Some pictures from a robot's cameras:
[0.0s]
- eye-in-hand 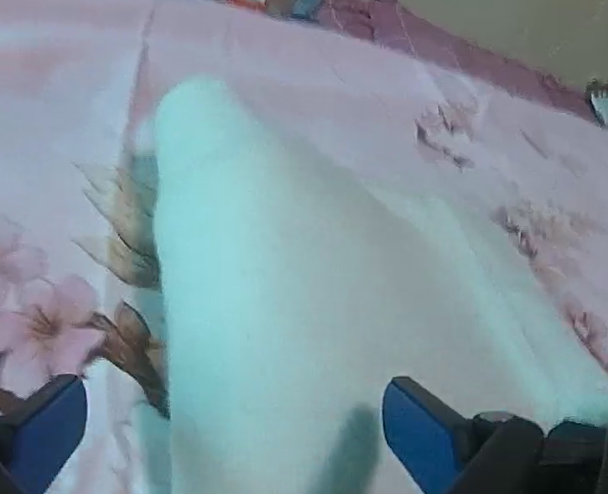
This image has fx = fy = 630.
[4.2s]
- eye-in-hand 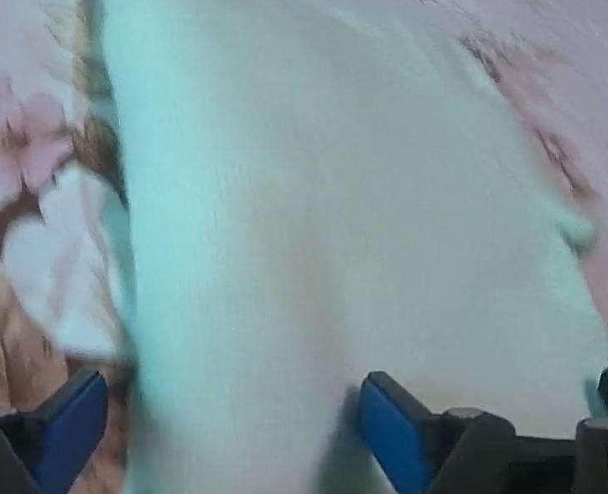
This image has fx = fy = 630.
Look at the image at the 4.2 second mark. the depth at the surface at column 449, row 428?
11.2 centimeters
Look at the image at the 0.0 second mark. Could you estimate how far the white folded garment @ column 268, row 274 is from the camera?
18.1 centimeters
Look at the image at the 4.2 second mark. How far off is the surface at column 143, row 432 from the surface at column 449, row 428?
7.6 centimeters
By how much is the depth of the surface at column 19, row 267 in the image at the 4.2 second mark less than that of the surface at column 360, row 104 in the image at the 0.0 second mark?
27.0 centimeters
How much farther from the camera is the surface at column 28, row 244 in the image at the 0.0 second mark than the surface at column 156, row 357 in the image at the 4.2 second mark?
5.9 centimeters
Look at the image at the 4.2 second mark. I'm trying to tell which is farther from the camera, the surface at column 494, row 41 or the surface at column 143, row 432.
the surface at column 494, row 41
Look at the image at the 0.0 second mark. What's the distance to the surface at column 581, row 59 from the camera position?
191.2 centimeters
